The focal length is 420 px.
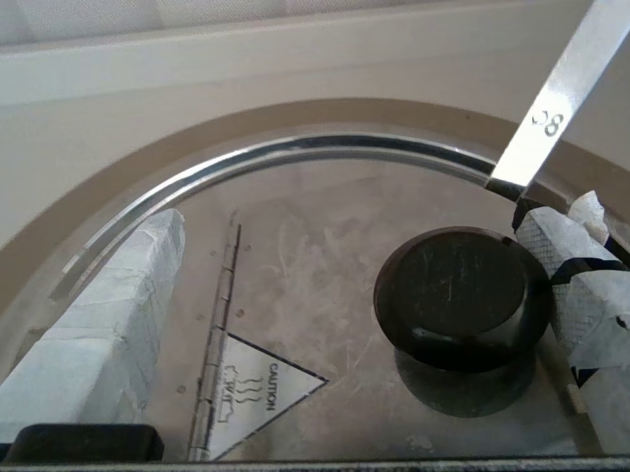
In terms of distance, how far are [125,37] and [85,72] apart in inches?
1.27

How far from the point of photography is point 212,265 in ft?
0.552

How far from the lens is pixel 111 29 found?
258 mm

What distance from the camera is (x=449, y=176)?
0.199 metres

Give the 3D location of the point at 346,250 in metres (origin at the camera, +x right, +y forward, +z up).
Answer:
(0.013, 0.171, -0.006)

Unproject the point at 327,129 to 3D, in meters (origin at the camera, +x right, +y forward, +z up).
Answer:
(0.006, 0.214, 0.054)

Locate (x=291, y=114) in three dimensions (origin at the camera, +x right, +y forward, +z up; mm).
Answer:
(-13, 229, 66)

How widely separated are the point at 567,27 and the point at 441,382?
0.266m

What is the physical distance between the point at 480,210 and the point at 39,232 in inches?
7.33

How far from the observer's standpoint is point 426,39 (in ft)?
0.878

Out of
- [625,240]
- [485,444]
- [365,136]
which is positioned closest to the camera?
[485,444]

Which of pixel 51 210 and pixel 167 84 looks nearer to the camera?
pixel 51 210

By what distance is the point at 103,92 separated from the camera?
0.858 feet

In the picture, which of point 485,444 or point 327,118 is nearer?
point 485,444

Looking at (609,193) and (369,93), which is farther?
(369,93)

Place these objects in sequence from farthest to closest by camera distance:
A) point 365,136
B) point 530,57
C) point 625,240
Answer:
point 530,57
point 365,136
point 625,240

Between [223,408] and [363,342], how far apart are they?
5.0 cm

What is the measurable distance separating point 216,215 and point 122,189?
45mm

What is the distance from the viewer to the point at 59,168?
21.7cm

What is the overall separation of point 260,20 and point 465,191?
16.2 centimetres

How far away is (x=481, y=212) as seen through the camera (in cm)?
17.9

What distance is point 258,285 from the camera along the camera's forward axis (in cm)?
16.1

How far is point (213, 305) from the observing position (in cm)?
15.6
